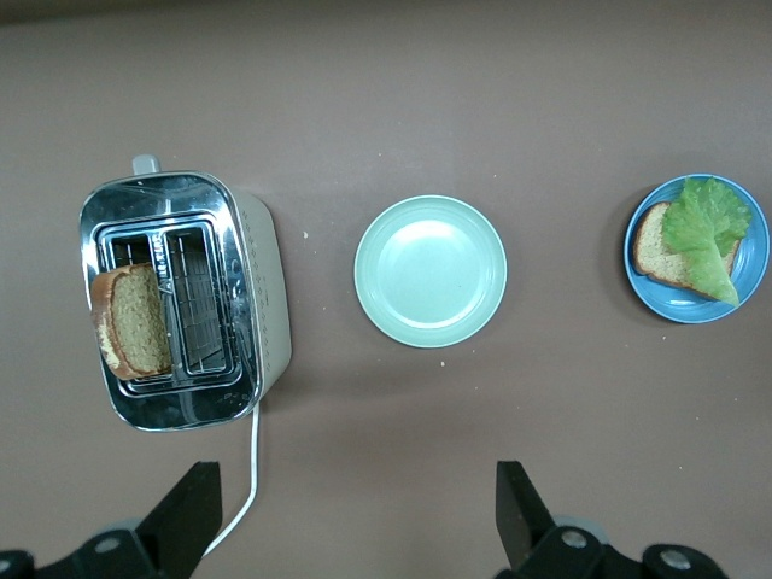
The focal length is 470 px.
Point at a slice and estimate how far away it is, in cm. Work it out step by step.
Location: (127, 314)
Opposite edges: (119, 268), (138, 376)
Size in pixels = √((138 − 119)² + (376 − 268)²) = 110 px
Actual size ≈ 9.9 cm
Depth = focal length × actual size ÷ size in pixels = 470 × 9.9 ÷ 110 = 42.3 cm
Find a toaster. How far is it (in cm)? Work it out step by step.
Location: (205, 234)
Opposite edges: (164, 173), (210, 424)
Size in pixels = √((210 − 164)² + (424 − 173)²) = 255 px
Actual size ≈ 24.3 cm
Depth = focal length × actual size ÷ size in pixels = 470 × 24.3 ÷ 255 = 44.8 cm
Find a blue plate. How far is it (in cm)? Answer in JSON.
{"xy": [684, 306], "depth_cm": 63.2}
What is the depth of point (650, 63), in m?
0.62
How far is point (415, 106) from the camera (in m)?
0.61
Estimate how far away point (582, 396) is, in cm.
65.0
